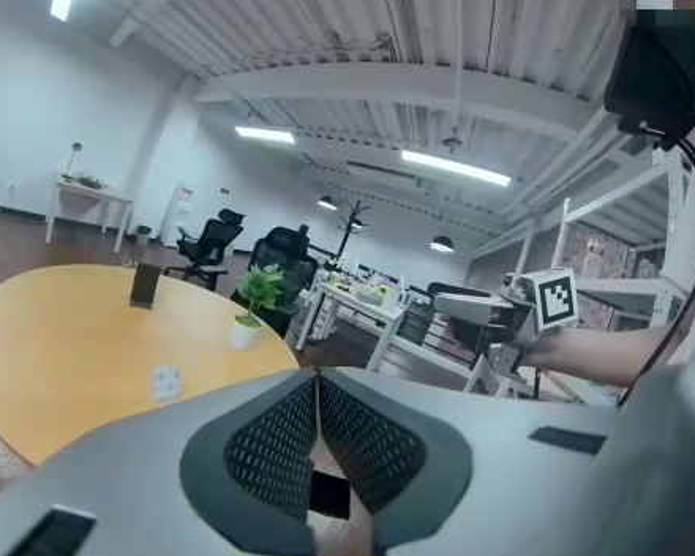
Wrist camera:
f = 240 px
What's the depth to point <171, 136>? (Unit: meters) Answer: ~2.822 meters
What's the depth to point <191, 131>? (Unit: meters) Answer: ~3.114 meters
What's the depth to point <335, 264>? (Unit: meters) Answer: ~2.753 meters
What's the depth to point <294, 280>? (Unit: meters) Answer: ~1.625 meters
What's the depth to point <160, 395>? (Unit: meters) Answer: ~0.422 meters
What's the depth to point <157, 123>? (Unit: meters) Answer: ~2.627 meters
